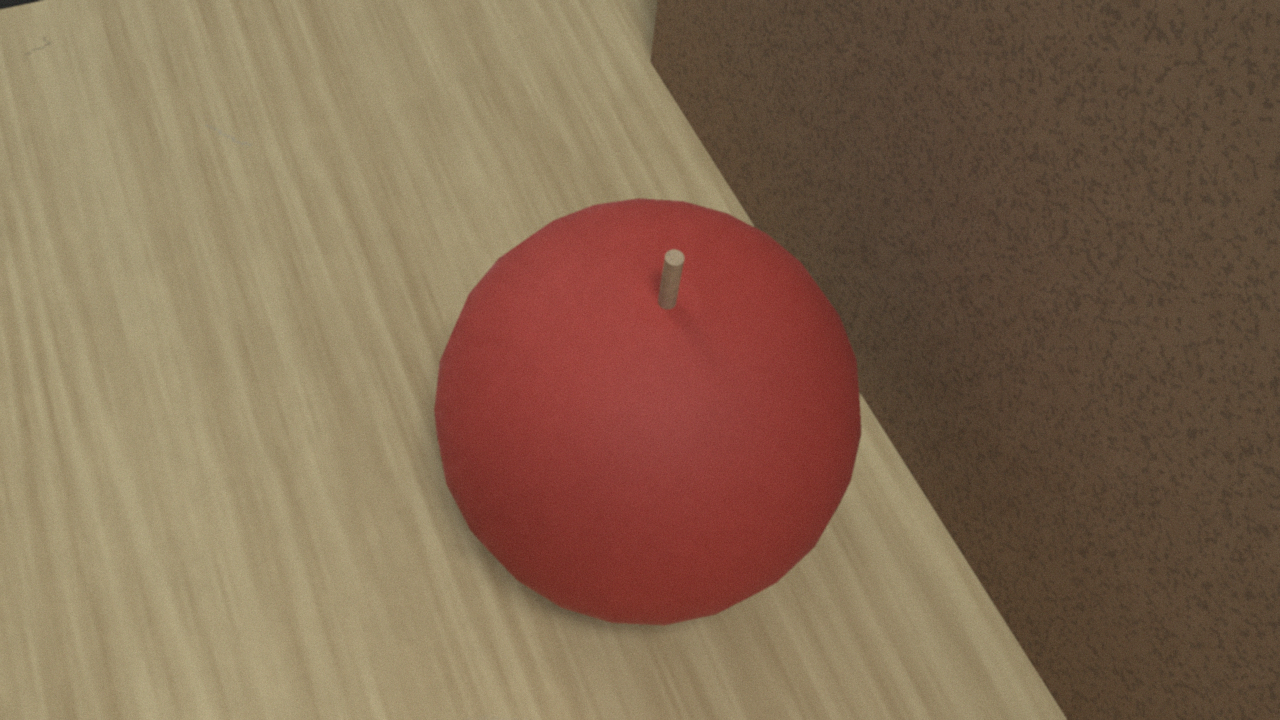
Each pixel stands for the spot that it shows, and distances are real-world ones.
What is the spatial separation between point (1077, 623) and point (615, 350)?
8.5 centimetres

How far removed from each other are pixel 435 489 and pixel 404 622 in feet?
0.079

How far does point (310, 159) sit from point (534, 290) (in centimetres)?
9.8

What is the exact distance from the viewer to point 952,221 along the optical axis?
0.641 feet

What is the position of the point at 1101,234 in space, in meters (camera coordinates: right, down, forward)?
(0.057, -0.016, 0.165)

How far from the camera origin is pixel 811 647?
0.218m

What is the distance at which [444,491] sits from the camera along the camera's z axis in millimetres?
227

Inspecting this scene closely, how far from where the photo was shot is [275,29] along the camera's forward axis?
0.914ft

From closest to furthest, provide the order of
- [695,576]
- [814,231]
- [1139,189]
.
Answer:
1. [1139,189]
2. [695,576]
3. [814,231]

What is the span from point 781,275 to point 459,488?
0.180 ft

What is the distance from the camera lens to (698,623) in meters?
0.218

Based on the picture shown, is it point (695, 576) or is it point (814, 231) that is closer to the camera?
point (695, 576)

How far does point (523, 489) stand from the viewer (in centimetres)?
17.8

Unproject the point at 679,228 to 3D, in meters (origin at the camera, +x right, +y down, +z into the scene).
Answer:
(0.006, -0.019, 0.188)

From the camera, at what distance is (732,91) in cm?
25.0

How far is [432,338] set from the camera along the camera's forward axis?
0.795 ft

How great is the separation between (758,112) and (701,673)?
100mm

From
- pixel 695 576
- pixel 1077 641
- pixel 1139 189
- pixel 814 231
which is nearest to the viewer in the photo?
pixel 1139 189

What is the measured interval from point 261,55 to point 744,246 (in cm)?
13.4

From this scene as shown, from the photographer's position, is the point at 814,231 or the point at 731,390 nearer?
the point at 731,390

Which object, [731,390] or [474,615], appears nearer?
[731,390]

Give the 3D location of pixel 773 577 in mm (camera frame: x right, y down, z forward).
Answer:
(19, 31, 192)

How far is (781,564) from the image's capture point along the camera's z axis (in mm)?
188
